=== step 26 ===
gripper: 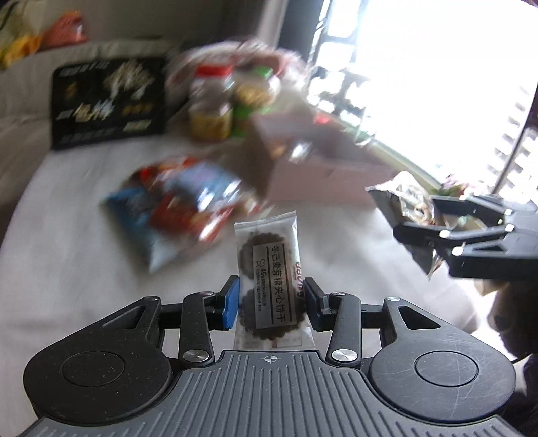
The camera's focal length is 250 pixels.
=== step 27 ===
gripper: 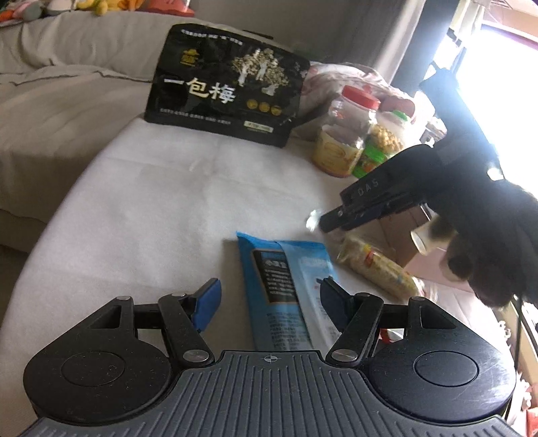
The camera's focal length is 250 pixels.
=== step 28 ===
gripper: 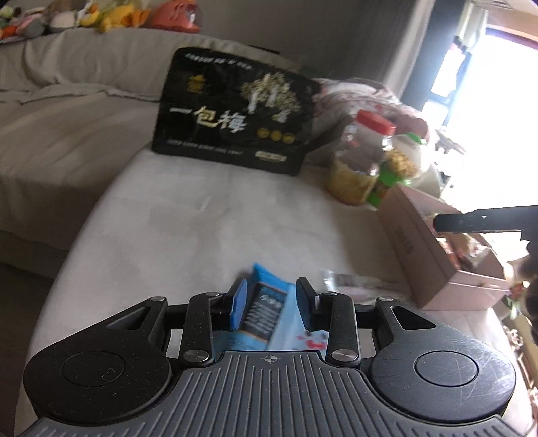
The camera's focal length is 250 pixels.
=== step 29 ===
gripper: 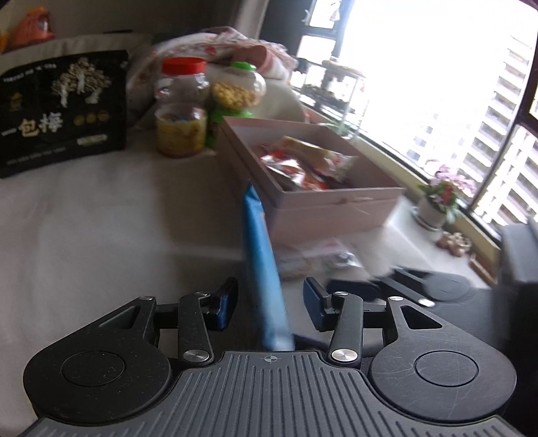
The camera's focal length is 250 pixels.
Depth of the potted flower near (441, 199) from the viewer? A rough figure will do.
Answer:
150 centimeters
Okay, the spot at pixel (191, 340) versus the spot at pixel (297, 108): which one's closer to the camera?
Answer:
The spot at pixel (191, 340)
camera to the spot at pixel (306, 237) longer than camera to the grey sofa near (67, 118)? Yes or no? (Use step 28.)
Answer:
No
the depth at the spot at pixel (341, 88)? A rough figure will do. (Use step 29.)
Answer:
228 centimeters
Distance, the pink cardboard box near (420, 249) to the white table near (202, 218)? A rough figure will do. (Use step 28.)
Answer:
27 centimeters
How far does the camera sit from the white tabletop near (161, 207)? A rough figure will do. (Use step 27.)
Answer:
22 centimeters
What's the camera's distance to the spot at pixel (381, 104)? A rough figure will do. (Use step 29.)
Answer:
223 centimeters
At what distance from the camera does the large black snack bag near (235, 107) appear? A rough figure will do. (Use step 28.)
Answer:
34 centimeters
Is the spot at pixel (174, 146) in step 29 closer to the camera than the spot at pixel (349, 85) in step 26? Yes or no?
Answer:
Yes
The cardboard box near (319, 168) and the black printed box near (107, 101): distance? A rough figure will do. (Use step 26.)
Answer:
40 centimeters
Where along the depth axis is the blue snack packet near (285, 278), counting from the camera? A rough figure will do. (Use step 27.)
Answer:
19 centimeters
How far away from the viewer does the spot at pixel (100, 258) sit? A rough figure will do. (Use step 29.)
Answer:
19 centimeters
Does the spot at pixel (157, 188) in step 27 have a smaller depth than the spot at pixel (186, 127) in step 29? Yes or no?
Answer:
Yes
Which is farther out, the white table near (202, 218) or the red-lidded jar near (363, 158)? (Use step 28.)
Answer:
The red-lidded jar
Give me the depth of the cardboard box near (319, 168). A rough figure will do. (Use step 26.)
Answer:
33 centimeters
